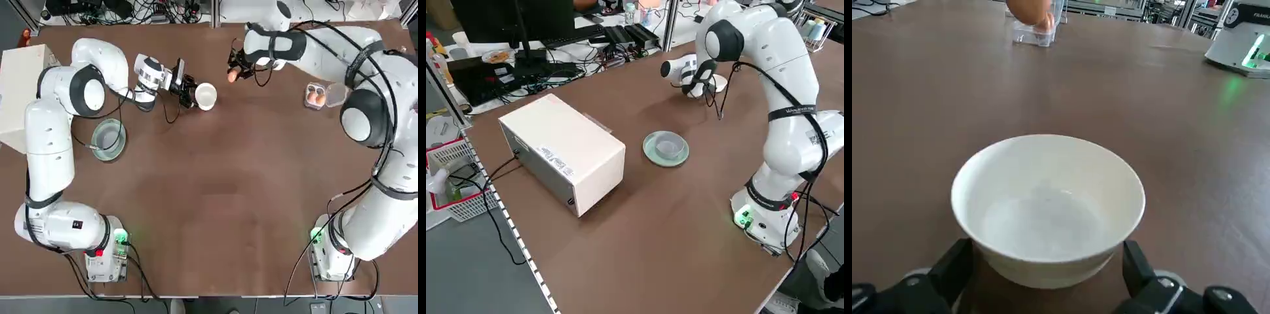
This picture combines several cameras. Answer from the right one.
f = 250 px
shift to point the gripper at the white bowl at (1047, 209): left 0.3cm, then up 0.9cm
the white bowl at (1047, 209) forward distance from tips along the gripper's pointing direction: 3.6cm
